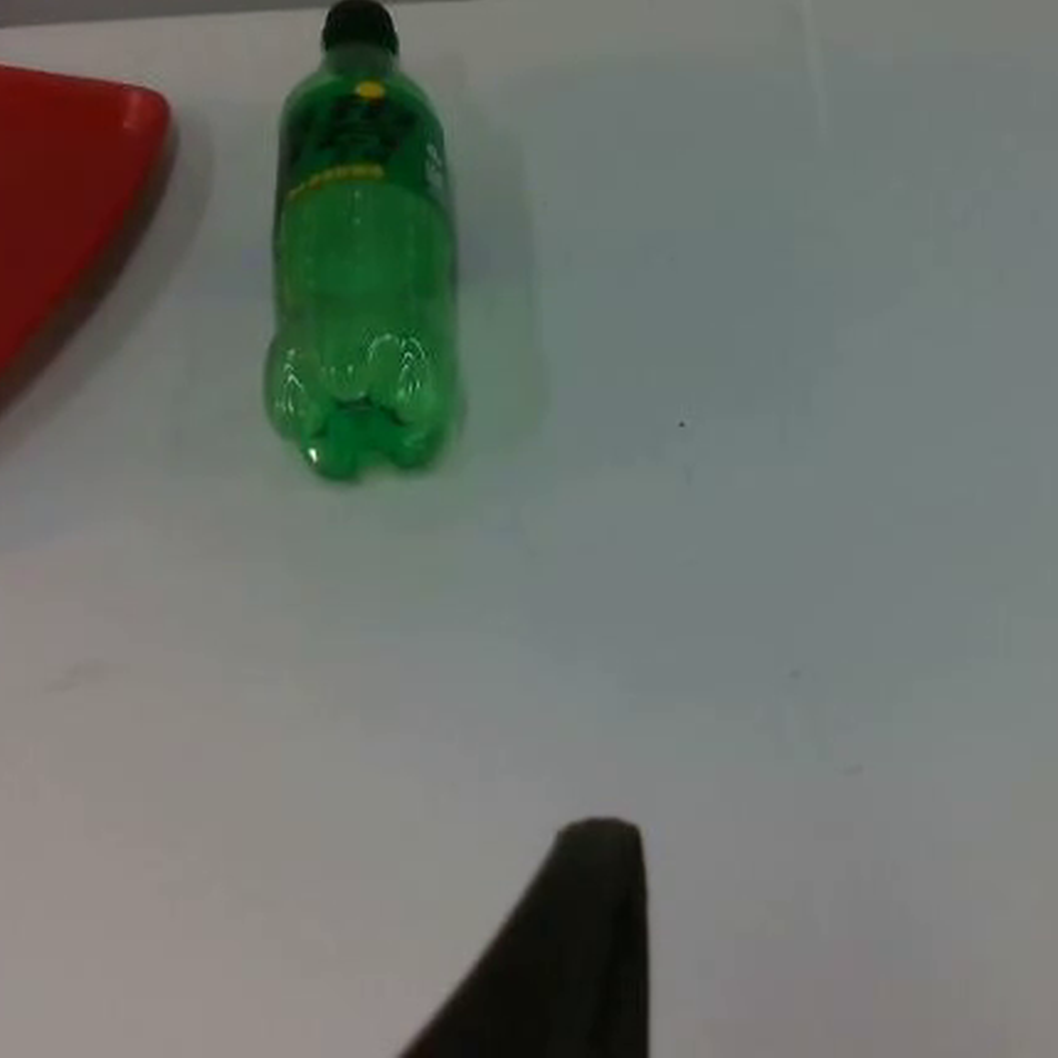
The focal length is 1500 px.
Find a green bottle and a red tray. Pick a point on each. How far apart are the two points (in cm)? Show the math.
Green bottle: at (361, 385), depth ≈ 48.7 cm
Red tray: at (38, 159), depth ≈ 63.3 cm
Difference in the image plane ≈ 19.8 cm
Depth difference = 63.3 - 48.7 = 14.6 cm
Straight-line distance = sqrt(difference in the image plane^2 + depth difference^2) = sqrt(19.8^2 + 14.6^2) = 24.6 cm
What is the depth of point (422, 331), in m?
0.501
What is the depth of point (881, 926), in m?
0.404
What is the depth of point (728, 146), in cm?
63.0
